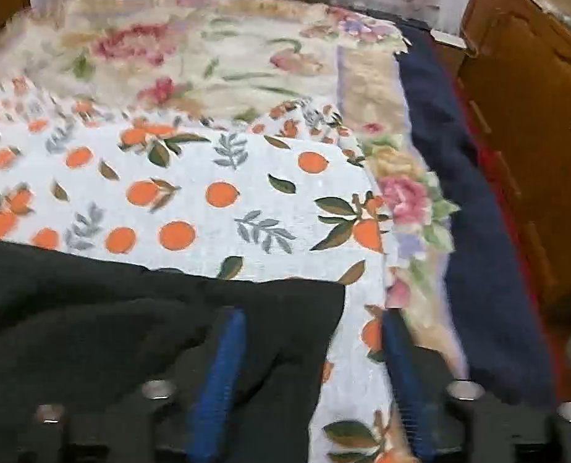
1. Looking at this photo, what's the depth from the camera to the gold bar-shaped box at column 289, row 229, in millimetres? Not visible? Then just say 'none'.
none
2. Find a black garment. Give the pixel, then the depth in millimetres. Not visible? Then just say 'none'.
column 67, row 344, 151 millimetres
